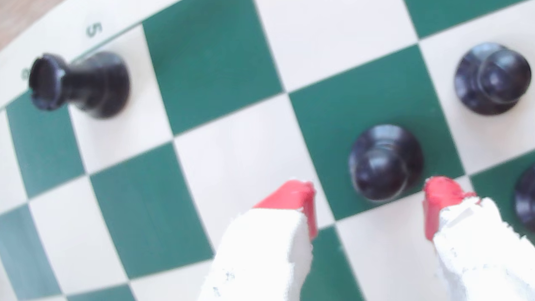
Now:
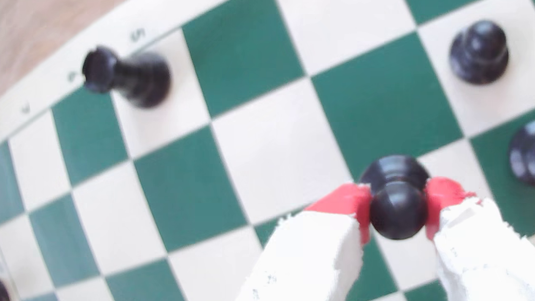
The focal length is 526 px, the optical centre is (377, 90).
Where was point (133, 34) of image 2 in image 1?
[89, 29]
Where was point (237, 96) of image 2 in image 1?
[204, 110]
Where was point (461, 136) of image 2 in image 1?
[461, 173]
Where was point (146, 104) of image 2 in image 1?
[103, 114]
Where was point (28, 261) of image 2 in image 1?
out of view
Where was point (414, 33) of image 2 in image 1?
[415, 47]
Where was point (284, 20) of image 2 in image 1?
[260, 22]
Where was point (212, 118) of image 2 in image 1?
[174, 135]
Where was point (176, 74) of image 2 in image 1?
[136, 79]
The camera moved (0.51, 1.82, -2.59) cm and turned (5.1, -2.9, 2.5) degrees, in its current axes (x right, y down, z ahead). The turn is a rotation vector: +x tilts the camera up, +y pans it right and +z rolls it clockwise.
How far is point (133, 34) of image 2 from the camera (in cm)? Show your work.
In image 1: (89, 29)
Lens distortion: too large to triangulate
Estimated depth ≈ 17.7 cm
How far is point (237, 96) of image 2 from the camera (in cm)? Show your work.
In image 1: (204, 110)
Lens distortion: too large to triangulate
Estimated depth ≈ 16.8 cm
